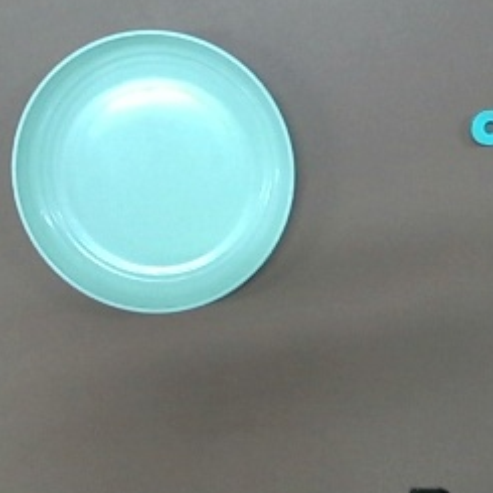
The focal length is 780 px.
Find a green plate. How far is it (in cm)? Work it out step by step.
Pixel: (151, 172)
Opposite edges: (11, 172), (294, 172)
Span in the image = 294 − 11 = 283 px
True span ≈ 19.8 cm
Distance = focal length × true span ÷ span in the image = 780 × 19.8 ÷ 283 = 54.6 cm
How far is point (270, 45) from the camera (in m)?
0.548
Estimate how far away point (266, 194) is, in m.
0.549
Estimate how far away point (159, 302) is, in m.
0.559
